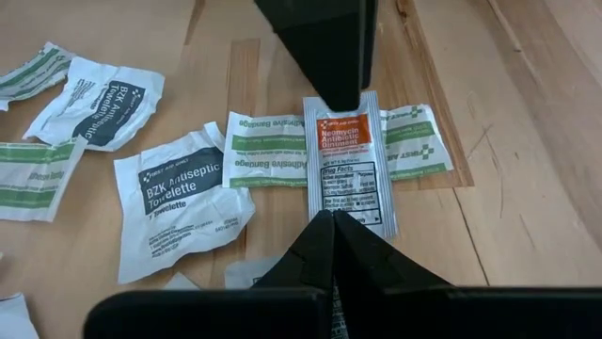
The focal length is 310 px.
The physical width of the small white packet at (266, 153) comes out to 3 cm.
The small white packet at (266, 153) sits 12 cm from the camera.
